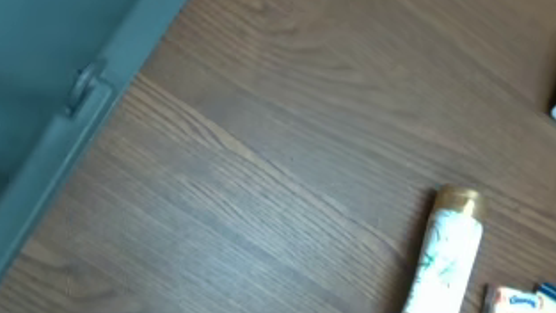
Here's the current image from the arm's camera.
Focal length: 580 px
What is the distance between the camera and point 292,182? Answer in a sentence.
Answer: Along the camera's viewing axis, point 292,182 is 52.0 cm out.
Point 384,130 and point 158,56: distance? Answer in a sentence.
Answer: Point 384,130 and point 158,56 are 22.0 cm apart.
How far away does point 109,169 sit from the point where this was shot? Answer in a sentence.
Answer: Point 109,169 is at a depth of 48.0 cm.
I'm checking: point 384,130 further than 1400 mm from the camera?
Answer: nope
